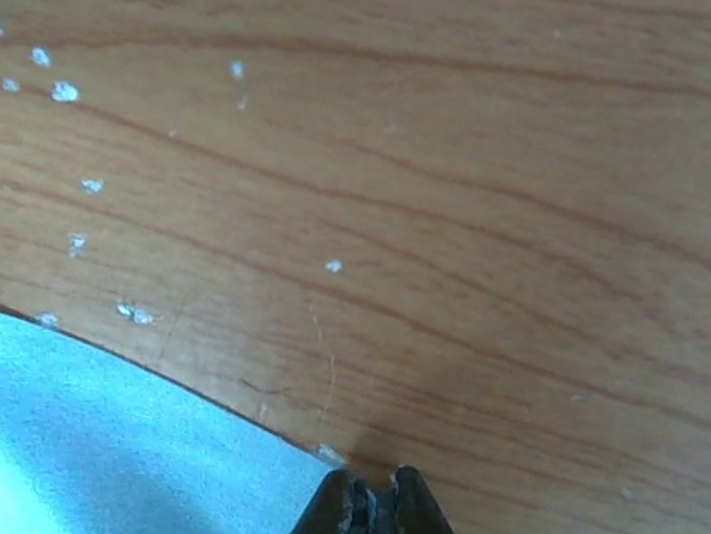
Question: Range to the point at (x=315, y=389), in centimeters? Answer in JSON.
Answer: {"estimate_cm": 9}

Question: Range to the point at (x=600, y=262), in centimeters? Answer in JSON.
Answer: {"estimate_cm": 9}

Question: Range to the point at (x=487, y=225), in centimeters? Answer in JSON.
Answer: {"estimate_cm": 9}

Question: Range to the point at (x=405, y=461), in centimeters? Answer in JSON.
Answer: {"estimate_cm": 10}

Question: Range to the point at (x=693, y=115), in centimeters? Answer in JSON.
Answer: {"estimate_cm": 8}

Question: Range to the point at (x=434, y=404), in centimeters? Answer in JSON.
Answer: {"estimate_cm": 9}

